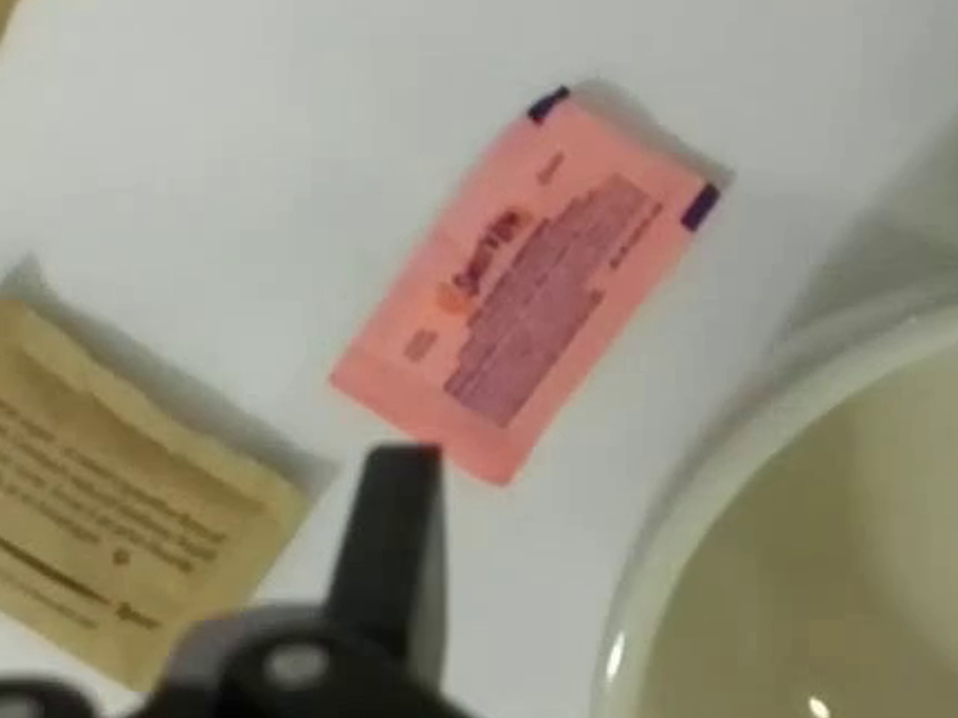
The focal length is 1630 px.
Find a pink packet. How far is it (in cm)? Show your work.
Location: (574, 214)
Endpoints: (435, 222), (608, 344)
Size in pixels = sqrt((608 - 435)^2 + (344 - 222)^2) = 212 px
Real size ≈ 3.5 cm
Distance = focal length * real size / size in pixels = 1630 * 3.5 / 212 = 26.9 cm
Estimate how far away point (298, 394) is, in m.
0.265
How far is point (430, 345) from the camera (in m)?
0.264
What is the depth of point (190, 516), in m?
0.265
